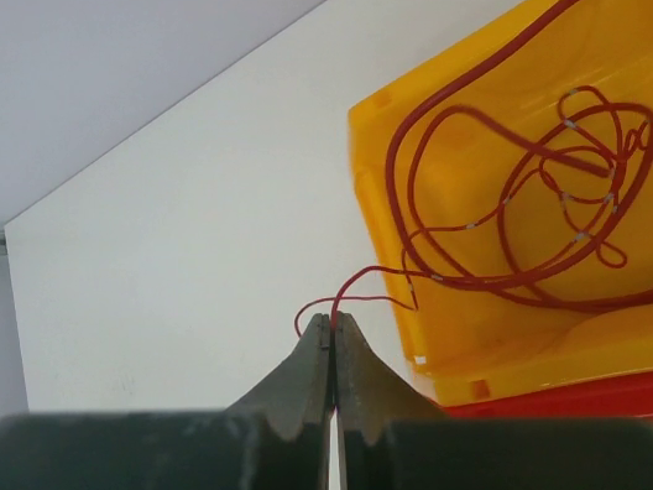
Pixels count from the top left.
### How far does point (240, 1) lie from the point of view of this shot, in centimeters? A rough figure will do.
28 cm or so.

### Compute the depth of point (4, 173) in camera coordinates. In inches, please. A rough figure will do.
Estimated at 19 in.

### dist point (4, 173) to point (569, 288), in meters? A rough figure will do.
Around 0.51 m, point to point.

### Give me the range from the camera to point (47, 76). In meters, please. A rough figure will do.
0.33 m, roughly.

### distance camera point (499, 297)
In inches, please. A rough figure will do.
About 9 in from the camera.

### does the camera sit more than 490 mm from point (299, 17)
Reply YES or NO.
NO

